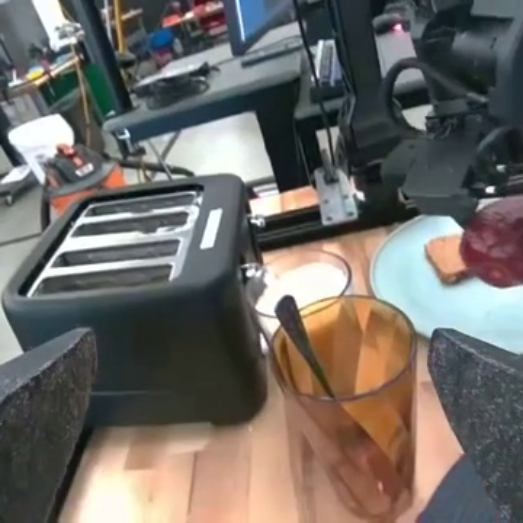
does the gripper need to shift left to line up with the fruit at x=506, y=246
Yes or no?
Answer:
No
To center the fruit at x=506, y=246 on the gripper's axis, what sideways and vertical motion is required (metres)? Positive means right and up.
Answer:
0.220, -0.059
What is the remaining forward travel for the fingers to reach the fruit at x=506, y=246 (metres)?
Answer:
0.266
